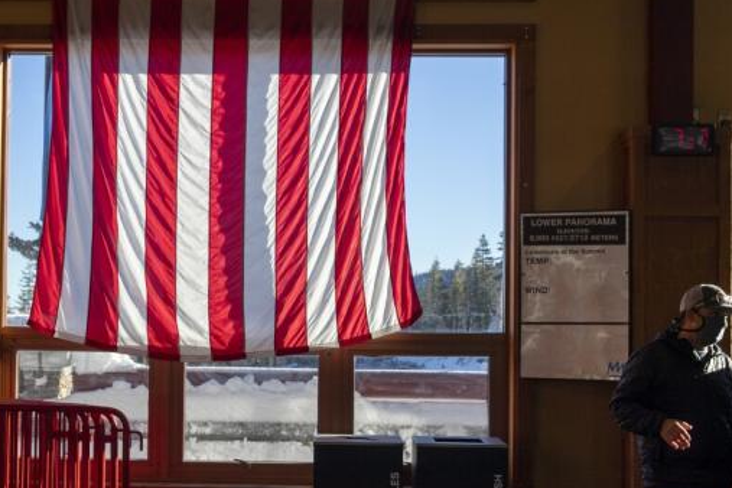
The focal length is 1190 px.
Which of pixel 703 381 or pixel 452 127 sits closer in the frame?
pixel 703 381

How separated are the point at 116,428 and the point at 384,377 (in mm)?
1847

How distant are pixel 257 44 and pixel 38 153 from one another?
1.60 m

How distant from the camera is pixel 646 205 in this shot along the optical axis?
726 centimetres

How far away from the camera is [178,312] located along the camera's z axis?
7.20 metres

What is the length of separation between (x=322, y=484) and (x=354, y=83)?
8.03 ft

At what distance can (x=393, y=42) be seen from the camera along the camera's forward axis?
7415 millimetres

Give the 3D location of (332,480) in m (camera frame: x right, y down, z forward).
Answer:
(-0.19, 1.36, 6.87)

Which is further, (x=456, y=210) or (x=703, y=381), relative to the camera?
(x=456, y=210)

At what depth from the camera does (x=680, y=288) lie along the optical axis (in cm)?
725

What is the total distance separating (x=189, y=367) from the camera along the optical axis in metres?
7.50

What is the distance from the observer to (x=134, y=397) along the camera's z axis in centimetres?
749

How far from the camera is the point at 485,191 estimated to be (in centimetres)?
772

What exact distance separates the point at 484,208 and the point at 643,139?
106 cm

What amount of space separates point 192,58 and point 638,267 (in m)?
2.99

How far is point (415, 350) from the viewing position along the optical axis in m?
7.56

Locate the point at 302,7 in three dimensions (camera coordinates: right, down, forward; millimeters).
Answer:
(-395, -1458, 7385)

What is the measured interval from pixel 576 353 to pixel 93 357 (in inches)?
119

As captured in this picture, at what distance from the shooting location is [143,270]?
7217 millimetres

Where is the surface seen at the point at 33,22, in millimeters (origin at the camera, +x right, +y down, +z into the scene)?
(-2104, -1409, 7427)
